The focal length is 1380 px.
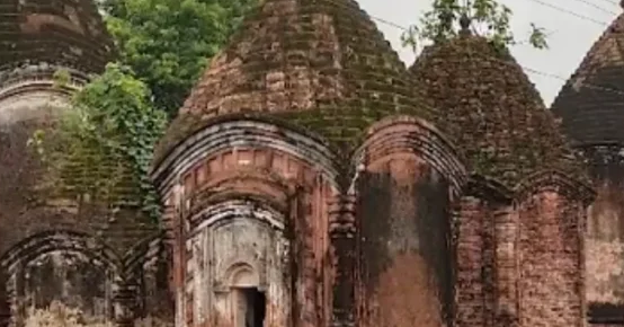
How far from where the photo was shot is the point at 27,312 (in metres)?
15.3

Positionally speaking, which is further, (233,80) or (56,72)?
(56,72)

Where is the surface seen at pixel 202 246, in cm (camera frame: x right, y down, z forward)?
(-107, 81, 1346)

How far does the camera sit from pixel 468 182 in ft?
50.1

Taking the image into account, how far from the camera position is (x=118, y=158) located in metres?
16.0

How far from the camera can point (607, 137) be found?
2261 centimetres

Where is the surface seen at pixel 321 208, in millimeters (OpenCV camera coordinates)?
(89, 418, 12998)

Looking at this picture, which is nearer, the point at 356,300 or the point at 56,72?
the point at 356,300

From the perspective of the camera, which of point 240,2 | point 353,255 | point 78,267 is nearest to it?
point 353,255

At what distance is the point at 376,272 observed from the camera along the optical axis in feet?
43.8

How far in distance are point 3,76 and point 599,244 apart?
33.4 ft

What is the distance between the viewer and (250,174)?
43.6 ft

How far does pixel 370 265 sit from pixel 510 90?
461 cm

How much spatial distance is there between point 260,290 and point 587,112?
1140 cm

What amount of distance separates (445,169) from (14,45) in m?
5.93

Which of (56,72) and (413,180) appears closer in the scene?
(413,180)

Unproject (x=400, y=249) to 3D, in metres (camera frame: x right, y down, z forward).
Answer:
(0.87, 0.85, 13.75)

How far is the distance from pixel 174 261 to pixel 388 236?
84.1 inches

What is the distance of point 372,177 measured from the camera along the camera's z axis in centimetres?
1330

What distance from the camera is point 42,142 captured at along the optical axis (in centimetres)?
1671

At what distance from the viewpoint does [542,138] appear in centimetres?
1716

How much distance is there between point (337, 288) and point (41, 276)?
13.5 feet

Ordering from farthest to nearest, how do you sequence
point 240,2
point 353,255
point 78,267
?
point 240,2
point 78,267
point 353,255
